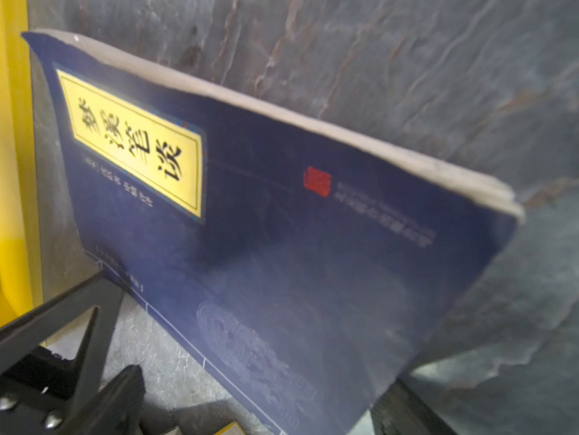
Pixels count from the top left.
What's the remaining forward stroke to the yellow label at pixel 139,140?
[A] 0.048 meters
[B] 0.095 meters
[A]
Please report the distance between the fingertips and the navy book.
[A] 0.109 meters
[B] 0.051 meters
[B]
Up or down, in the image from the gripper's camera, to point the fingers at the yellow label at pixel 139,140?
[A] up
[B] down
[A]
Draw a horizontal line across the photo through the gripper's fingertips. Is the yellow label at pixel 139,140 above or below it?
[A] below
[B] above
[B]
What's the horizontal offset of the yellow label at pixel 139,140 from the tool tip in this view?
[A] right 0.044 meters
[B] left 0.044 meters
[B]
